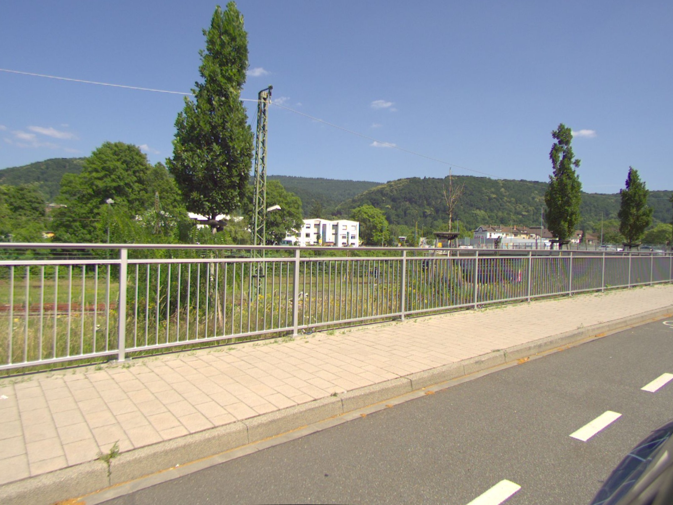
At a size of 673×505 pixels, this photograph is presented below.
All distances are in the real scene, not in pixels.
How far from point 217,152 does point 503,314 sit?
6330 millimetres

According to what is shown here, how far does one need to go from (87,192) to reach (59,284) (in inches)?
3163

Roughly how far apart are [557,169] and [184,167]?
1456 cm

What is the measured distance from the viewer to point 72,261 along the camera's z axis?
13.9ft

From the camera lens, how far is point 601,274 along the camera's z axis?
14032mm

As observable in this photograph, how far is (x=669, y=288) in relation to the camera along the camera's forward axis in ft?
51.6

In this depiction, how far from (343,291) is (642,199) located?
2005 centimetres

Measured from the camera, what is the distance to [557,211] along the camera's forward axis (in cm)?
1636

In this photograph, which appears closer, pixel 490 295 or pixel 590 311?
pixel 590 311

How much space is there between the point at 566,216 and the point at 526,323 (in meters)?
10.5

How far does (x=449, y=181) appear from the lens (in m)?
11.8

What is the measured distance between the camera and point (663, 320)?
9.63 metres

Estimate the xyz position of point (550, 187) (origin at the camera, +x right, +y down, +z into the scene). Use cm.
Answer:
(805, -237, 1647)

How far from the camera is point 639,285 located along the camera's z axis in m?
16.6

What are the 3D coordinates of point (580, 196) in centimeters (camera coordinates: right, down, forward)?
(911, -203, 1642)

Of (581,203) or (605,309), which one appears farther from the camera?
(581,203)

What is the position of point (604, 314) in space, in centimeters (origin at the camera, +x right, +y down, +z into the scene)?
(572, 127, 945)

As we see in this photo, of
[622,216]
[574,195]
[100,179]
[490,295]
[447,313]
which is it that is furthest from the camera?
[100,179]

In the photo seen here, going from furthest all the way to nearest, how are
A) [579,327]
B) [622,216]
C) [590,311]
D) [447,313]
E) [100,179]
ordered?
[100,179] → [622,216] → [590,311] → [447,313] → [579,327]

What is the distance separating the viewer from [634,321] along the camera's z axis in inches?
368

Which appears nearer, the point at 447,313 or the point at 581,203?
the point at 447,313

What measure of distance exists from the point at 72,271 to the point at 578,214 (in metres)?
16.8

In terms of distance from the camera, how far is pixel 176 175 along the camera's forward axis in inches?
279
